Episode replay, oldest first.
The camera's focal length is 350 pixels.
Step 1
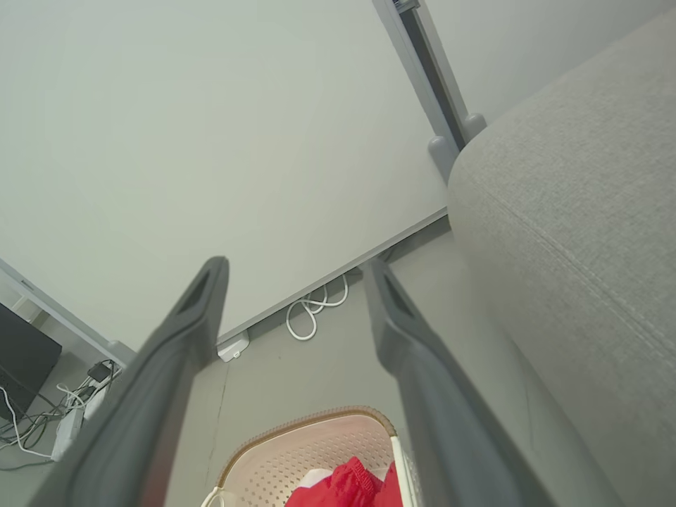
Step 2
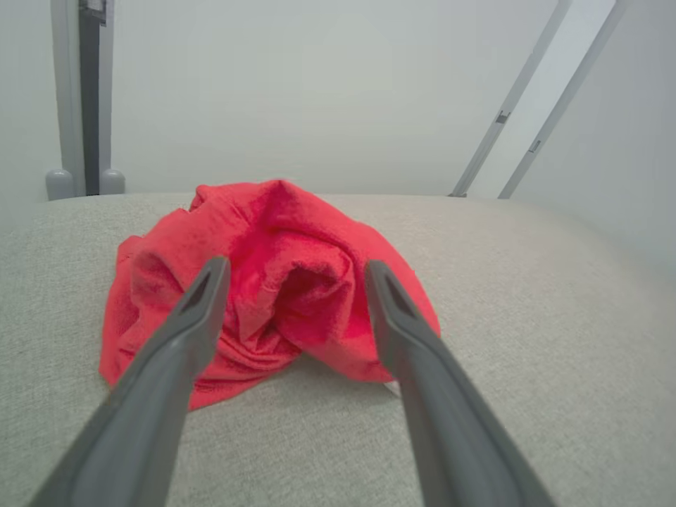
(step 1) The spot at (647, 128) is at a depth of 27.1 cm.
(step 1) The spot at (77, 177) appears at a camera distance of 64.5 cm.
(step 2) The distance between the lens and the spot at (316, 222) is 17.1 cm.
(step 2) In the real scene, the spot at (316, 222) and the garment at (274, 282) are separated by 3.6 cm, point to point.
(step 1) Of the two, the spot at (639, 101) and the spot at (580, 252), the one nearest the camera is the spot at (580, 252).
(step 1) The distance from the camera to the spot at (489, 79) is 68.0 cm.
